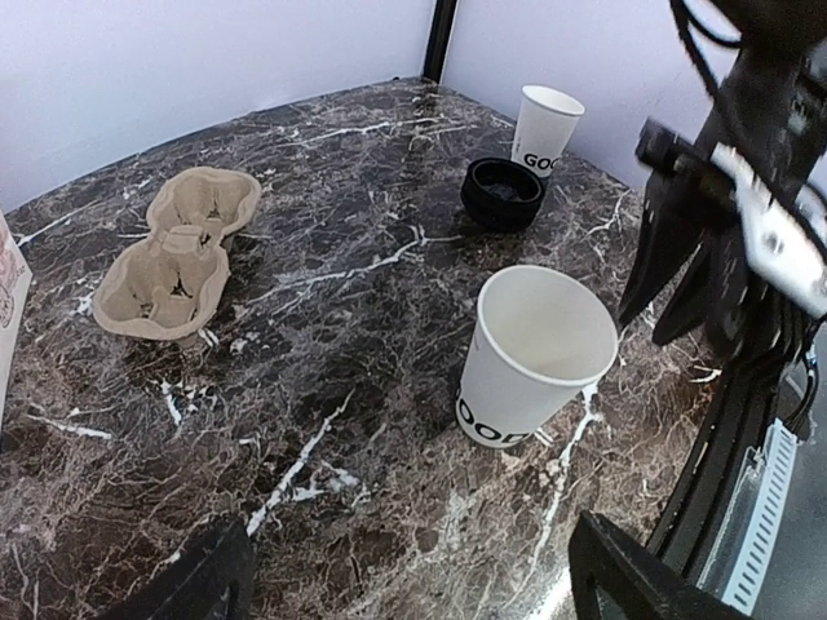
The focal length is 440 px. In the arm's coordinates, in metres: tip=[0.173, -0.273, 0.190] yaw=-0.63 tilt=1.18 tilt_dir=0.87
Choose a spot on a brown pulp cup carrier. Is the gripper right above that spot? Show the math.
Brown pulp cup carrier: at (159, 293)
Spot straight below the gripper: (360, 609)
Error right in the image ~ -0.189 m
Error up in the image ~ 0.225 m
Image right, in the arm's axes = (cos(yaw), sin(yaw)) = (cos(-0.63), sin(-0.63)) = (0.808, -0.589)
Image up, in the arm's axes = (-sin(yaw), cos(yaw)) = (0.589, 0.808)
Move = error right * image right + error up * image up = -0.189 * (0.808, -0.589) + 0.225 * (0.589, 0.808) = (-0.020, 0.293) m
Goal = tip + move = (0.173, -0.273) + (-0.020, 0.293) = (0.153, 0.020) m
Distance to move = sqrt((-0.020)**2 + 0.293**2) = 0.294 m
Lined up (within 0.02 m)? 0.294 >= 0.02, so no
